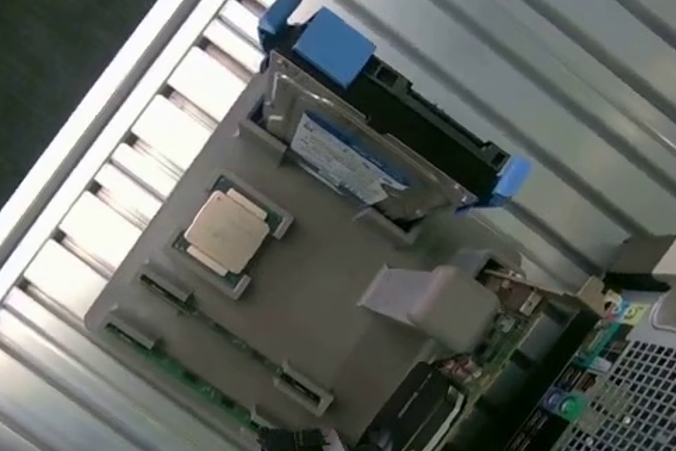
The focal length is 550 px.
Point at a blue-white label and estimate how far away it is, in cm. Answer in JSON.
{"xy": [328, 150], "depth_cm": 28.4}
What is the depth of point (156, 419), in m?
0.37
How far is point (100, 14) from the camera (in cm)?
119.7
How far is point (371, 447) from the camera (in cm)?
32.4
